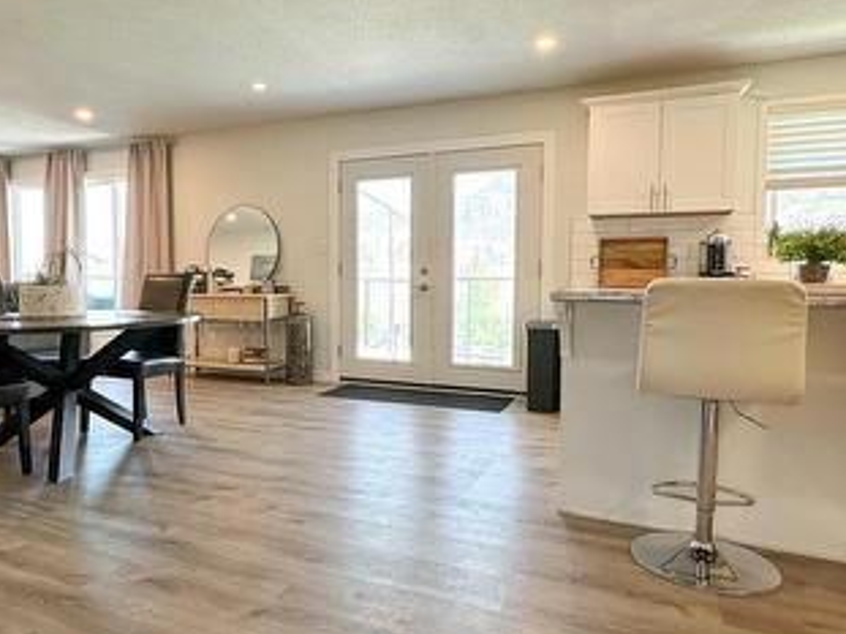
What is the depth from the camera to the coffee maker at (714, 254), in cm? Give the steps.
Edge pixels: (717, 230), (717, 277)
True size parallel to the image plane: about 28.6 cm
Size in pixels = 277 - 230 = 47 px
Focal length: about 600 px
Depth = focal length * true size / size in pixels = 600 * 28.6 / 47 = 365.1 cm
